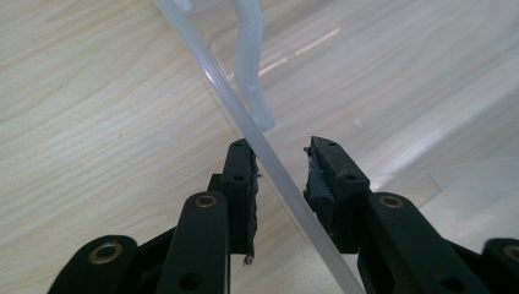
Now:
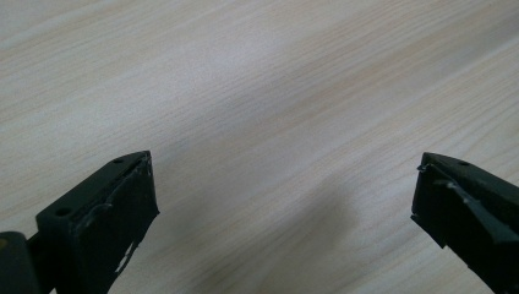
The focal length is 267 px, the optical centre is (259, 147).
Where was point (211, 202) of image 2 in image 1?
out of view
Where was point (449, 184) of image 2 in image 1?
on the gripper
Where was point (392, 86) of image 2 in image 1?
out of view
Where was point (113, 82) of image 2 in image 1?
out of view
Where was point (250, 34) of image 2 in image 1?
out of view
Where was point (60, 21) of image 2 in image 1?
out of view
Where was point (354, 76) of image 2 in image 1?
out of view
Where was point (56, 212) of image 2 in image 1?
on the gripper
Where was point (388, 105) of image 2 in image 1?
out of view
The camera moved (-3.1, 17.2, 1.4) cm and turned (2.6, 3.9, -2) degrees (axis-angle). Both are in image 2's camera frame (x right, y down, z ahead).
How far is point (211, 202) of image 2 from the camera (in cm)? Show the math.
In image 1: out of view, so can't triangulate
Depth ≈ 11.7 cm
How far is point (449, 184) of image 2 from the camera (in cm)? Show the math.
In image 1: it moves with the camera, so can't triangulate
Depth ≈ 7.3 cm
